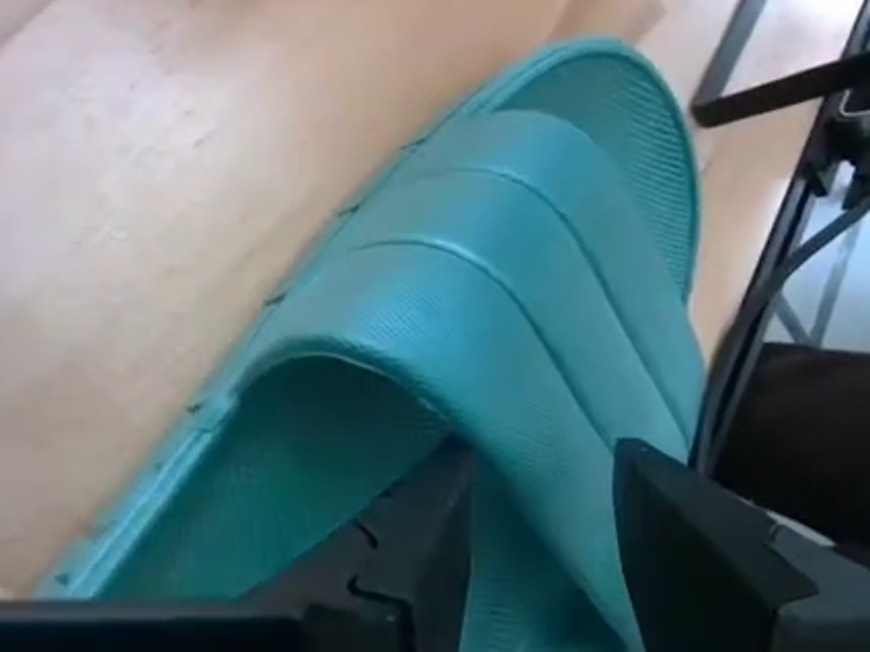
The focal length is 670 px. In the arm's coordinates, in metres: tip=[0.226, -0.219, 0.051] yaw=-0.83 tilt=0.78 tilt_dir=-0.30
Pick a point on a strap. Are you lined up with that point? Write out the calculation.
Strap: at (511, 318)
Going straight down, the gripper lands at: (556, 472)
Gap right in the picture ≈ -0.007 m
Gap up in the picture ≈ 0.025 m
Picture right, in the arm's axes = (cos(yaw), sin(yaw)) = (cos(-0.83), sin(-0.83)) = (0.675, -0.738)
Picture up, in the arm's axes = (-sin(yaw), cos(yaw)) = (0.738, 0.675)
Move = gap right × picture right + gap up × picture up = -0.007 × (0.675, -0.738) + 0.025 × (0.738, 0.675) = (0.014, 0.022) m
New position = tip + move = (0.226, -0.219) + (0.014, 0.022) = (0.240, -0.197) m
Distance to move = √(0.014² + 0.022²) = 0.026 m
Lined up (within 0.02 m)? 0.026 ≥ 0.02, so no
